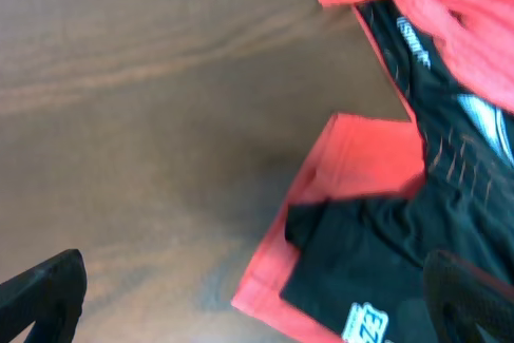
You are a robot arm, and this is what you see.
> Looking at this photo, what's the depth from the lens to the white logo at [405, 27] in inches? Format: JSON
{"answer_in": 12.3}
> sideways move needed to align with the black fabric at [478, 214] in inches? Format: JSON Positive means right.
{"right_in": 6.6}
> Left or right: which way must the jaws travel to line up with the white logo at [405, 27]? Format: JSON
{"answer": "right"}
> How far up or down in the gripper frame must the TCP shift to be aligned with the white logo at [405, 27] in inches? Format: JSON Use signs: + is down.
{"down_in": -1.8}
